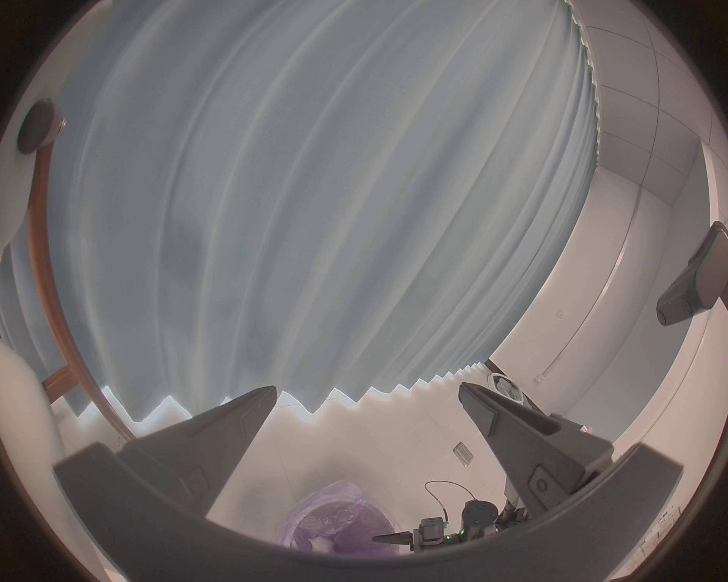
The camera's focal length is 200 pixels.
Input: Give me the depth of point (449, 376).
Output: 54.1 in from the camera.
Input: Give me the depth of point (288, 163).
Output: 10.3 in from the camera.
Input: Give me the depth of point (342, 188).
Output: 11.0 in from the camera.
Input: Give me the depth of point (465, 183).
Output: 14.4 in from the camera.
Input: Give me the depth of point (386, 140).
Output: 9.7 in from the camera.
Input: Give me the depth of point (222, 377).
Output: 15.9 in from the camera.
